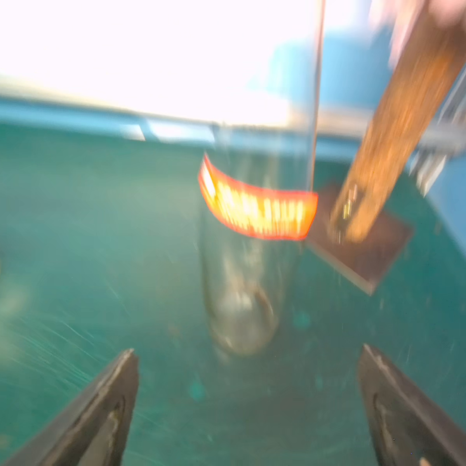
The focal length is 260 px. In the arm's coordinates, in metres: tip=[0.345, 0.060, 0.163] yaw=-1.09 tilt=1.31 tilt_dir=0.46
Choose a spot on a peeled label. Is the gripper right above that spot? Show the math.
Peeled label: pixel (267, 214)
Where the gripper would land: (226, 458)
Gap right in the picture: about 0.013 m
Gap up in the picture: about 0.081 m
Picture right, in the arm's axes = (cos(yaw), sin(yaw)) = (cos(-1.09), sin(-1.09)) = (0.462, -0.887)
Picture up, in the arm's axes = (-sin(yaw), cos(yaw)) = (0.887, 0.462)
Move = gap right * picture right + gap up * picture up = 0.013 * (0.462, -0.887) + 0.081 * (0.887, 0.462) = (0.078, 0.026) m
Target = tip + move = (0.345, 0.060) + (0.078, 0.026) = (0.423, 0.086) m
Length of the move = sqrt(0.078^2 + 0.026^2) = 0.082 m
Lined up (within 0.02 m)? 0.082 >= 0.02, so no
